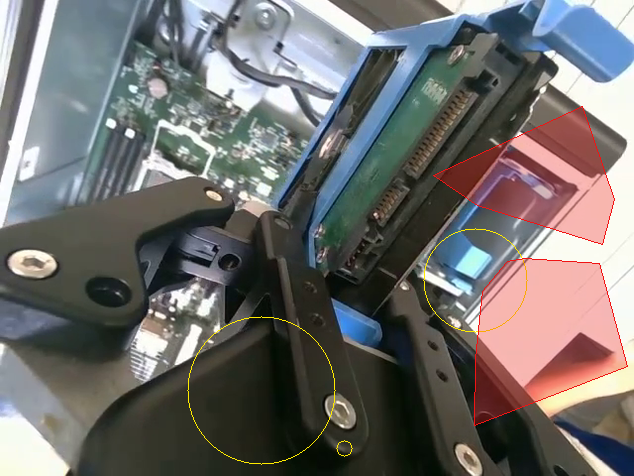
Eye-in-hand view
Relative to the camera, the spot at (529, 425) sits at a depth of 88 mm.
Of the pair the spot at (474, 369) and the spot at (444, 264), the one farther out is the spot at (444, 264).
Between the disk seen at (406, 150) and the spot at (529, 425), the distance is 73 mm.
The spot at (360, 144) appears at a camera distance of 130 mm.
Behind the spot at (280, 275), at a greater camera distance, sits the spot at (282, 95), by 344 mm.
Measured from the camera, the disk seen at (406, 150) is 106 mm away.
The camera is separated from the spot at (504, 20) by 94 mm.
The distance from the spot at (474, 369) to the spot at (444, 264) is 273 mm.
